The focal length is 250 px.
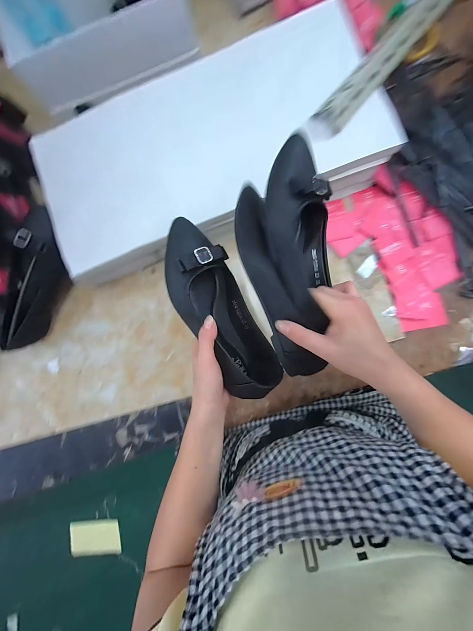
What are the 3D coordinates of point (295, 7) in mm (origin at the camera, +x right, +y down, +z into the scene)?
(106, -557, 446)

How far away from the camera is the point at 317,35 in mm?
381

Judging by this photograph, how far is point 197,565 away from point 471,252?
0.57 metres

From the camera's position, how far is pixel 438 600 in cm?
14.6

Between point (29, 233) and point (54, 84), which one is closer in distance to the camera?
point (29, 233)

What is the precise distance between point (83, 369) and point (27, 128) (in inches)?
21.75

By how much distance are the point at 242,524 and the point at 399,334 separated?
1.196ft

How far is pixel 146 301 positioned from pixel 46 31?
1.890 feet

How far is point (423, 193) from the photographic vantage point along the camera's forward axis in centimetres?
41.4

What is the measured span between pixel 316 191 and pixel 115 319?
0.41 metres

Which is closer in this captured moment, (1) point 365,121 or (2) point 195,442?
(2) point 195,442

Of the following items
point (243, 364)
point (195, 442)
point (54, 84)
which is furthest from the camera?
point (54, 84)

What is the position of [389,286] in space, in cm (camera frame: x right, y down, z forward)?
(26.1, -4.9, 42.0)

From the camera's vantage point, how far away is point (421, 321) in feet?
1.34

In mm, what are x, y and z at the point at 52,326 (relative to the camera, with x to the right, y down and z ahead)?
(-372, 22, 497)

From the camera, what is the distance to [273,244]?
265mm

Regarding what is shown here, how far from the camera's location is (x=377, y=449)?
0.26m

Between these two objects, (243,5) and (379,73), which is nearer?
(379,73)

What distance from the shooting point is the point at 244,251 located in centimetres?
28.9

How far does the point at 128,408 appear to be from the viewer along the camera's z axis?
1.500 ft

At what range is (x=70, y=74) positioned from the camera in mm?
451

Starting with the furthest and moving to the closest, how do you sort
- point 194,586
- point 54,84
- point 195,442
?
point 54,84
point 195,442
point 194,586

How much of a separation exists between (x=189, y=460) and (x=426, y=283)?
18.30 inches
